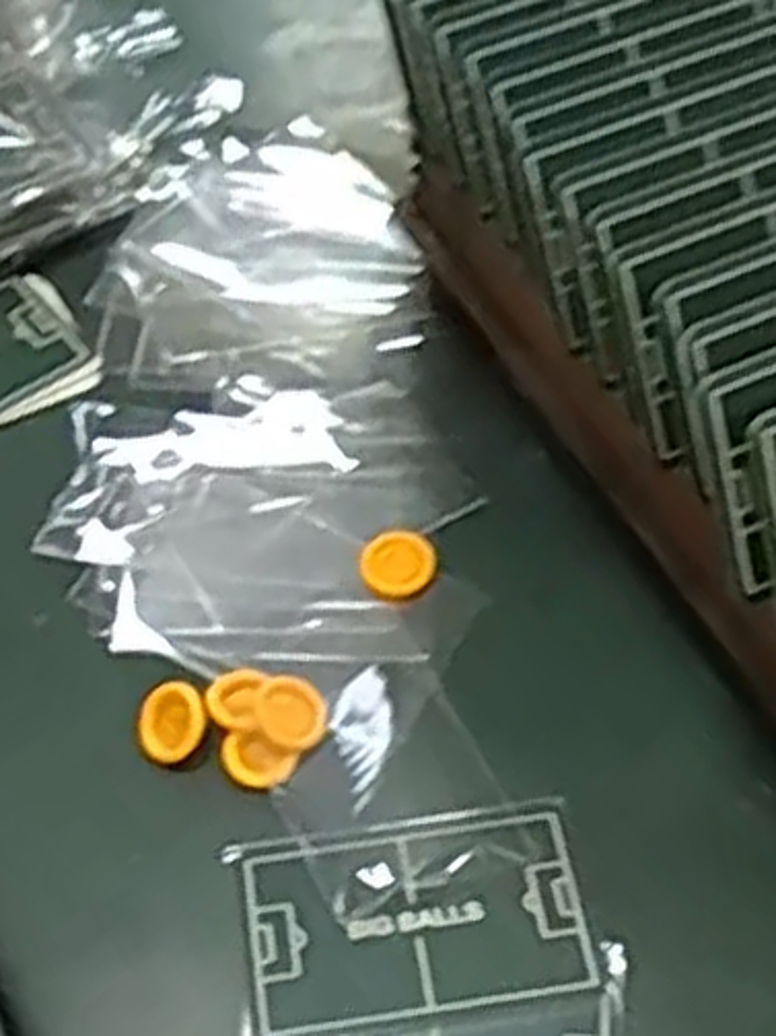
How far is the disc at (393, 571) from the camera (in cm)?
41.3
